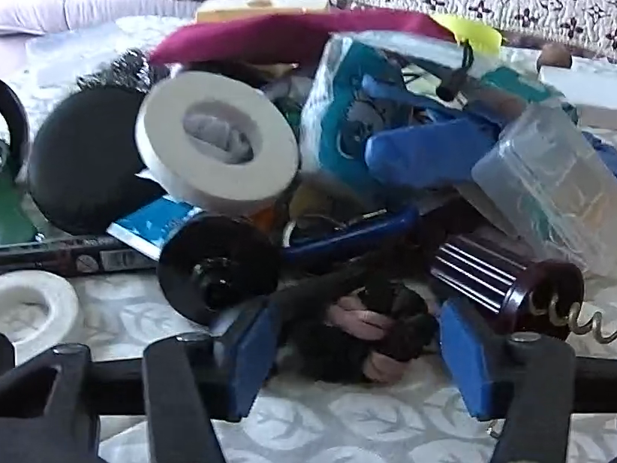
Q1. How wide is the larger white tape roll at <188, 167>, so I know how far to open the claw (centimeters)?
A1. 5.2

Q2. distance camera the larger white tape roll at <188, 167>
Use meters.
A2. 0.153

